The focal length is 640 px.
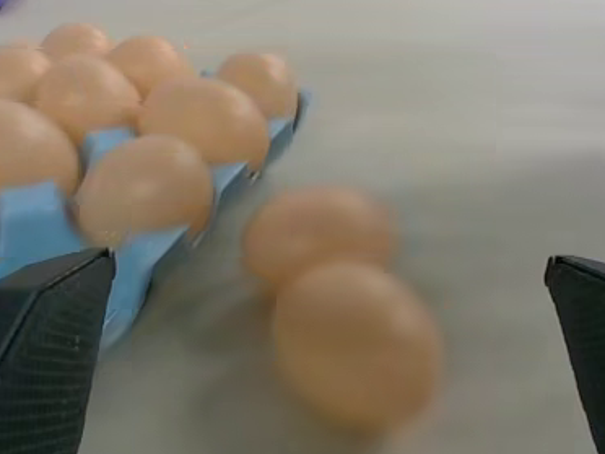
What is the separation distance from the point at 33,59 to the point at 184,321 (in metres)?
0.135

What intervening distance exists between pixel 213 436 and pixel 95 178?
0.290 ft

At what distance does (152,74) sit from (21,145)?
0.308 ft

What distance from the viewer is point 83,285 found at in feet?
0.296

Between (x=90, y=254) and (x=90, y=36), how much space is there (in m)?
0.229

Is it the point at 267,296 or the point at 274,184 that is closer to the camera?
the point at 267,296

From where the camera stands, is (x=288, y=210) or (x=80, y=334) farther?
(x=288, y=210)

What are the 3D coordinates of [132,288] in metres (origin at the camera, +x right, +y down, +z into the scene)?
(-0.047, 0.017, 0.177)

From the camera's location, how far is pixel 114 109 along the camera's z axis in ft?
0.786

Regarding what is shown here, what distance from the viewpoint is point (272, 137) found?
0.861 ft

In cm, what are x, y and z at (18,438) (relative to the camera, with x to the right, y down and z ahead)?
(-3.0, 2.2, 6.6)

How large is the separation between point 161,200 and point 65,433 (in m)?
0.117

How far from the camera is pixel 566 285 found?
0.332 ft

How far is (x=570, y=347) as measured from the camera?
101 millimetres

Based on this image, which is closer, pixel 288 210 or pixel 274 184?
pixel 288 210

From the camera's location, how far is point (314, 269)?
0.186 m

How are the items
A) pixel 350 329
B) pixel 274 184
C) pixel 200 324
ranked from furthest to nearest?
pixel 274 184 → pixel 200 324 → pixel 350 329

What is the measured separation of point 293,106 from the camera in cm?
27.7

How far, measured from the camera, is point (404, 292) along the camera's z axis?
0.176m

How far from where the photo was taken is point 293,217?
7.90 inches

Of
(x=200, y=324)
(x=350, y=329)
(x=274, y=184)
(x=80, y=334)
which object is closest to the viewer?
(x=80, y=334)

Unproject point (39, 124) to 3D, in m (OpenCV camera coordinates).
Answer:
(-0.087, -0.034, 0.210)

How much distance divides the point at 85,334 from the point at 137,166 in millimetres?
117
